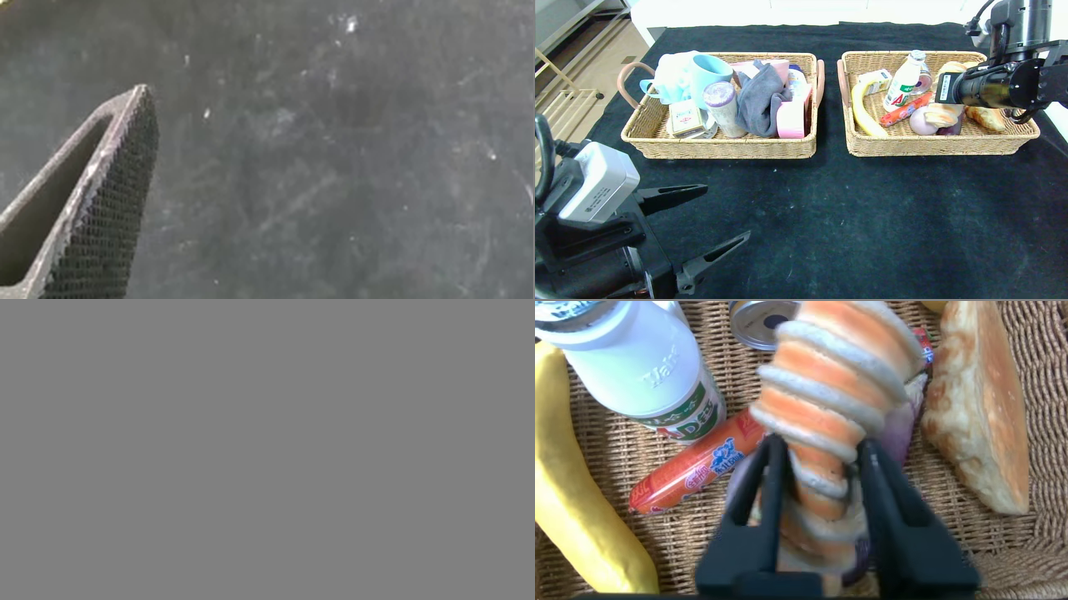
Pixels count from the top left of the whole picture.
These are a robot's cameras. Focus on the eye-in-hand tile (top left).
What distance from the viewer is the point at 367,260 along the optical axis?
0.242 m

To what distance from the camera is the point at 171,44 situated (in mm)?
265

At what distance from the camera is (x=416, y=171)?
0.823 ft

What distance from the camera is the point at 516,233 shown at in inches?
9.61

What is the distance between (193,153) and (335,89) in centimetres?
6.9

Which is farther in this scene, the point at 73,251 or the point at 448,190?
the point at 448,190

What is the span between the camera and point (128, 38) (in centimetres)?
26.6

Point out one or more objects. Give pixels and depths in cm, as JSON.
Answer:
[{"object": "bare black cloth", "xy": [372, 85], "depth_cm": 26.0}]

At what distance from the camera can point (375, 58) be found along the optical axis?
0.263m

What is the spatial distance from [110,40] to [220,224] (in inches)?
3.80

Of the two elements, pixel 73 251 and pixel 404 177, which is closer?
pixel 73 251

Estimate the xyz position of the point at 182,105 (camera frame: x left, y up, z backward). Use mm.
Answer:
(36, 20, -259)

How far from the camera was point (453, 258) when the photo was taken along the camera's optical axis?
24.2cm

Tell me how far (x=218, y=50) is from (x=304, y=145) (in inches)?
2.29

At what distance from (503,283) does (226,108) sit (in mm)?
140

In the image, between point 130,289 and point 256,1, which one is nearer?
point 130,289

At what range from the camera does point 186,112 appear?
0.845 feet

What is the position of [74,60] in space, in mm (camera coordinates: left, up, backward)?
(84, 40, -264)
